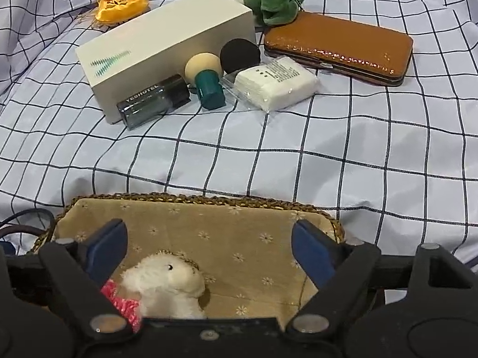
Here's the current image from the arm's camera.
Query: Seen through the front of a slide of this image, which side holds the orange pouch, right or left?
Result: left
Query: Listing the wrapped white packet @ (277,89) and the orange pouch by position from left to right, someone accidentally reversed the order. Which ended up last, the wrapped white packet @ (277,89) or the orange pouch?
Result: the orange pouch
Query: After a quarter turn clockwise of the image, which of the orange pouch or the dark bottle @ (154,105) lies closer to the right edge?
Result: the orange pouch
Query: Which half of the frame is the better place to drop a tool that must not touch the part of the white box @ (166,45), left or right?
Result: right
